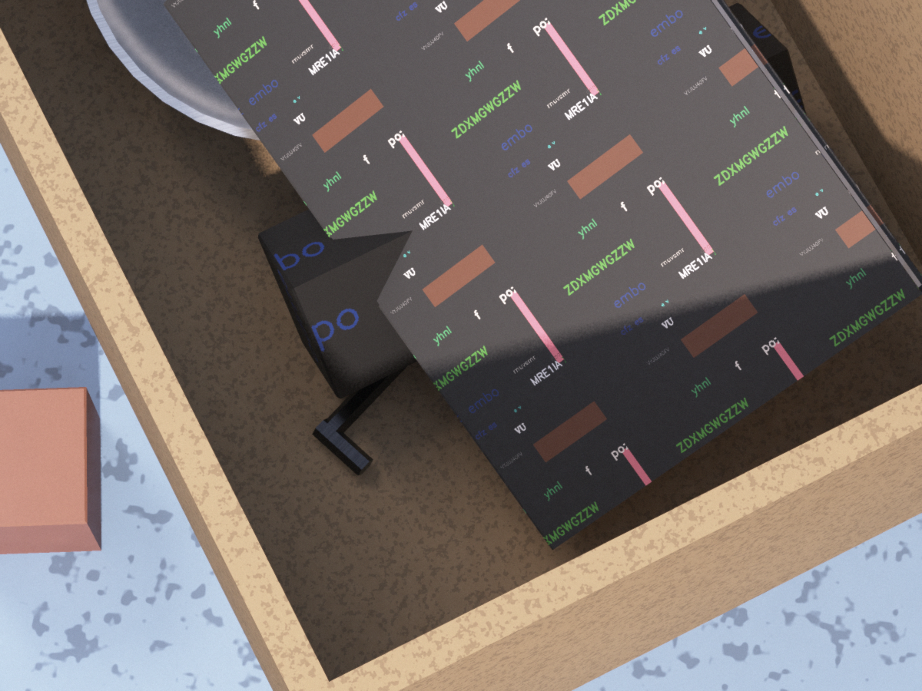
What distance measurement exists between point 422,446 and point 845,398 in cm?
13.7

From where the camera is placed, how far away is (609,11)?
0.95m

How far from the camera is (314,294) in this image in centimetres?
98.3

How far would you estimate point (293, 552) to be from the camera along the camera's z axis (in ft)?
3.34

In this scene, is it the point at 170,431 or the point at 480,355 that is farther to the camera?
the point at 480,355

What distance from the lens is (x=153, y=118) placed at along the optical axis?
105.4 centimetres

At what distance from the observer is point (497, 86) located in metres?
0.97

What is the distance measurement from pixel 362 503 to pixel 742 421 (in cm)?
12.5

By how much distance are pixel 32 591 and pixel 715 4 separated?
0.937 feet

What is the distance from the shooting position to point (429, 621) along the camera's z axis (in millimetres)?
1011

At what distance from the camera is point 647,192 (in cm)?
95.7

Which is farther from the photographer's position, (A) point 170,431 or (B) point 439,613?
(B) point 439,613

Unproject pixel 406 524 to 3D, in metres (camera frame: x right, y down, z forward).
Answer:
(-0.017, 0.057, 1.019)

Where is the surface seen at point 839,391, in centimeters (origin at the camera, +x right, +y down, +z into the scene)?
(12.2, 1.5, 103.1)

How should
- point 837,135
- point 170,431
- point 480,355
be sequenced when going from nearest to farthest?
1. point 170,431
2. point 480,355
3. point 837,135

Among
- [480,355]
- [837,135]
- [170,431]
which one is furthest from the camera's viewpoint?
[837,135]

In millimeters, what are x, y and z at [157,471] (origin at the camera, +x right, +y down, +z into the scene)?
(-97, 40, 1026)

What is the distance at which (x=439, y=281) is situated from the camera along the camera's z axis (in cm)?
98.4

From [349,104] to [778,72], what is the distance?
13.6 cm

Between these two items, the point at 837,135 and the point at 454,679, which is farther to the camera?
the point at 837,135

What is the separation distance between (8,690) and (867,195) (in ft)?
1.05

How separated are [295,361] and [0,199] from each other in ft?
0.37

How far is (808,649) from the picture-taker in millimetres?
1013
